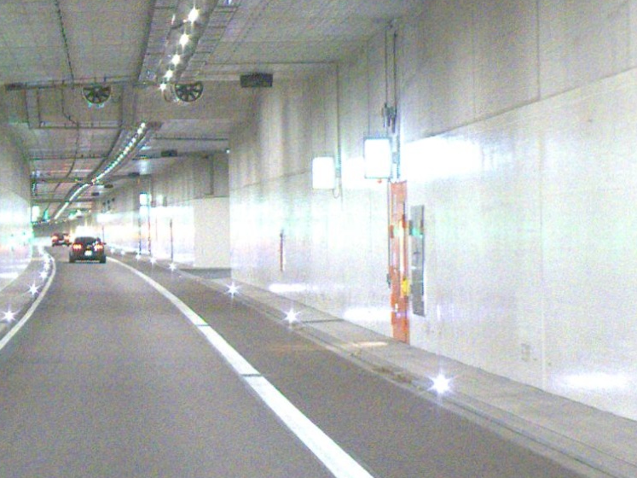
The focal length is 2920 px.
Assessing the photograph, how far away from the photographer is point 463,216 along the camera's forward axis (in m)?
40.9

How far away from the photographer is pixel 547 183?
105 feet

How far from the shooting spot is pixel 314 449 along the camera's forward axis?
863 inches

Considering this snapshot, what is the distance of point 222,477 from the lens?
19254 mm

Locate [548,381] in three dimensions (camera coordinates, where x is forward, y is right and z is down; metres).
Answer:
(30.52, 2.39, 1.48)

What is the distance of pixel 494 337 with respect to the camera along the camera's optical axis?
36987mm

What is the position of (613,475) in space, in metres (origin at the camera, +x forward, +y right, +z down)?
(19.42, 1.95, 1.56)

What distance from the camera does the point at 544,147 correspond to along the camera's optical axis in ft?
106

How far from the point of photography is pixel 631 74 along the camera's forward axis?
87.4 ft

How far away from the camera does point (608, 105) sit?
92.1ft

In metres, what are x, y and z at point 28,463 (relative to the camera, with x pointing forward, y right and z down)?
(20.45, -2.04, 1.57)

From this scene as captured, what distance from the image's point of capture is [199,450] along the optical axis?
857 inches
